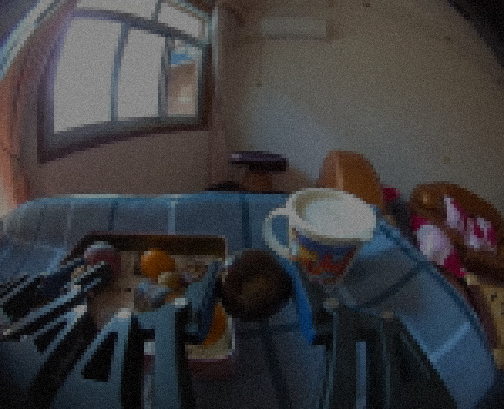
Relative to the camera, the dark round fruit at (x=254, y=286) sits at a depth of 9.6 cm.
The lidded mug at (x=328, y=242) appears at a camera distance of 15.9 cm.
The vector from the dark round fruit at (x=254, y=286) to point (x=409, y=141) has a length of 255.8 cm.
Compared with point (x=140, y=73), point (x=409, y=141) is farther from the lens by 55.5 cm.
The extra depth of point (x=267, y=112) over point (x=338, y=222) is 190.8 cm.
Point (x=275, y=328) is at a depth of 16.6 cm.
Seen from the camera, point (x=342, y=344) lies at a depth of 5.1 cm.
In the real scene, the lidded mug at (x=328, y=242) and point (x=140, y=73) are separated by 180.8 cm, point to point.
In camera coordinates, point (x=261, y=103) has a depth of 205.9 cm.
